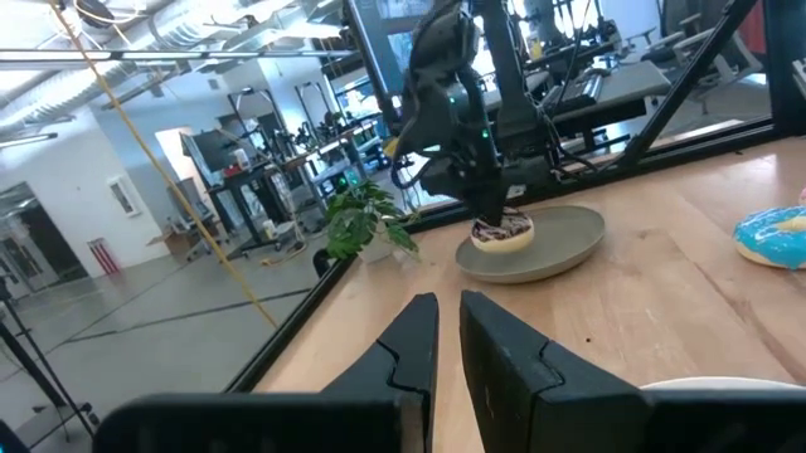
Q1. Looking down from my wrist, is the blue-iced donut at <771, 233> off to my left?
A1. no

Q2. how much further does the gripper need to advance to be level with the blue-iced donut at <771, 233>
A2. 242 millimetres forward.

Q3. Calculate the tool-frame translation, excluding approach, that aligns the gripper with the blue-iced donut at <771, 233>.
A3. 314 millimetres right and 70 millimetres down.

